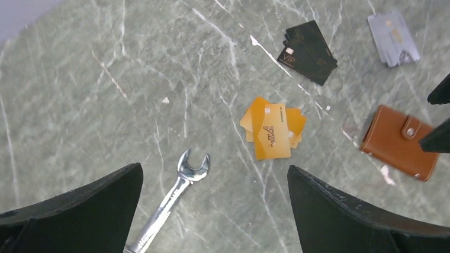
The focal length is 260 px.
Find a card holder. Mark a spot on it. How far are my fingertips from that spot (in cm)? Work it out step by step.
Where the fingertips would meet: pixel (213, 170), depth ~ 14.9 cm
Card holder: pixel (397, 131), depth ~ 37.9 cm
Ahead = object depth - fingertip depth = 37.9 - 14.9 = 23.0 cm
Right of the fingertips ~ 26.4 cm
Down from the fingertips ~ -3.1 cm
Total distance = sqrt(ahead**2 + right**2 + down**2) = sqrt(23.0**2 + 26.4**2 + (-3.1)**2) = 35.2 cm
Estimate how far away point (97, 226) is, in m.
0.099
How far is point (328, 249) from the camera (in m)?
0.093
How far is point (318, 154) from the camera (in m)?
0.392
